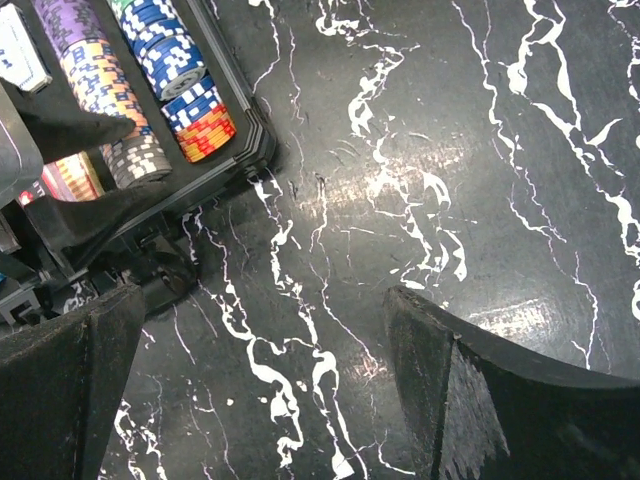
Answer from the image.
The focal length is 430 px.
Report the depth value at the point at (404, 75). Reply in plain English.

It's roughly 31.4 cm from the lens.

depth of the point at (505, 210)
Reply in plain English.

Somewhere near 30.4 cm.

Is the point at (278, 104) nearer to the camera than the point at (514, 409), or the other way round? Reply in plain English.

The point at (514, 409) is closest.

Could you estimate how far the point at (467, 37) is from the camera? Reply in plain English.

It's 30.8 cm away.

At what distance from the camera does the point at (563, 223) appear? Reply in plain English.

Somewhere near 29.8 cm.

